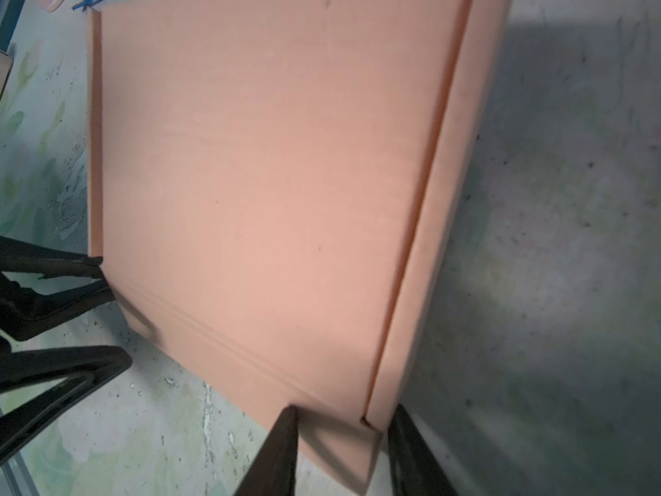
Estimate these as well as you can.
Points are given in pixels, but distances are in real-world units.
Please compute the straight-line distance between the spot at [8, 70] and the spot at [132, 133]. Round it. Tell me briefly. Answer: Roughly 47 cm in a straight line.
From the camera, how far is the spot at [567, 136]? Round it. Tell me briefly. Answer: Approximately 10 cm.
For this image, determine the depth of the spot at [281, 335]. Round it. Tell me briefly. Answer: The camera is 9 cm from the spot at [281, 335].
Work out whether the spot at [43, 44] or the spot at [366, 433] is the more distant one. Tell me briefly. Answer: The spot at [43, 44] is the farther one.
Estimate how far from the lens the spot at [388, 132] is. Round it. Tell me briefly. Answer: About 6 cm.
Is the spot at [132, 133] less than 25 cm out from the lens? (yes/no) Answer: yes
